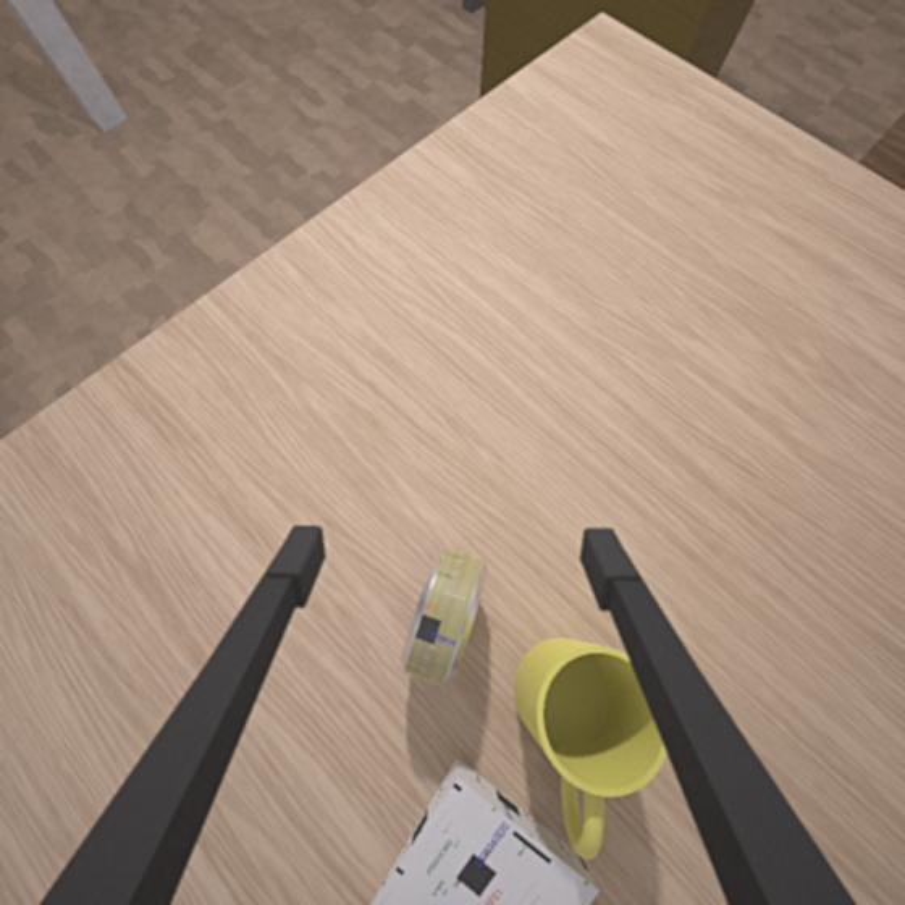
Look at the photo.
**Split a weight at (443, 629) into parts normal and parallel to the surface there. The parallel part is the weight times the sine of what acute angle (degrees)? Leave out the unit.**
11

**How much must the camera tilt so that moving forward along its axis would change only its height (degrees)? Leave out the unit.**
19

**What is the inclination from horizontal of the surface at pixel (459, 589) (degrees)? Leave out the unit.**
23

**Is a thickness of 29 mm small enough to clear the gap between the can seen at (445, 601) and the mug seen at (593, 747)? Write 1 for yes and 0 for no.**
1

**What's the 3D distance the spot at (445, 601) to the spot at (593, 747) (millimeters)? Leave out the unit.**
146

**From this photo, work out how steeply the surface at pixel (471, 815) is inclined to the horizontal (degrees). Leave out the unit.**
22

